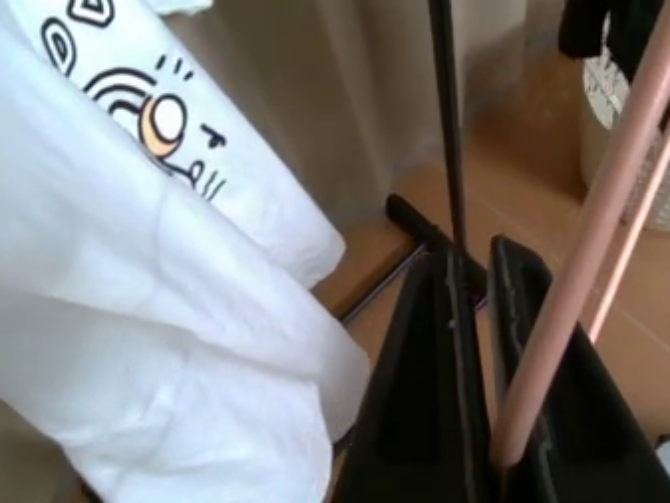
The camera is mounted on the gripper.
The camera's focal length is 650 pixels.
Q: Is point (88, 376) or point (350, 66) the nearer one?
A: Point (88, 376)
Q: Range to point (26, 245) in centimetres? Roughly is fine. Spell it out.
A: Twenty-seven centimetres
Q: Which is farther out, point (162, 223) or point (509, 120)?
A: Point (509, 120)
